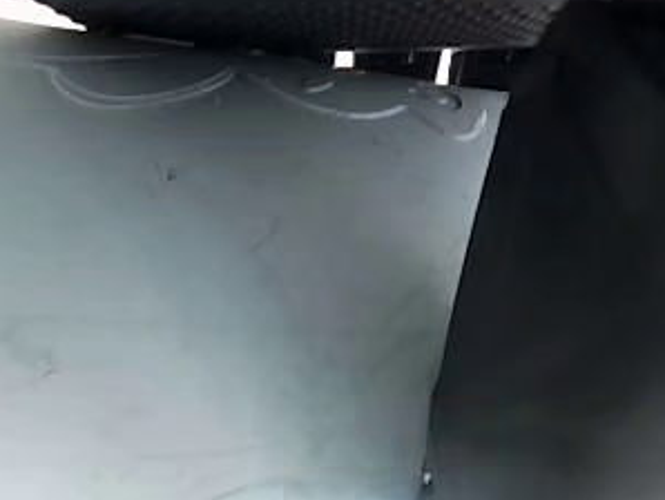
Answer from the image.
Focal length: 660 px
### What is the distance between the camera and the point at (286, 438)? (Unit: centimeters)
about 7.0 cm

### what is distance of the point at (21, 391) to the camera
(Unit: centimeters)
about 6.5 cm

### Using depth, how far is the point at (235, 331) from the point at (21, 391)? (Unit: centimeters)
about 2.2 cm

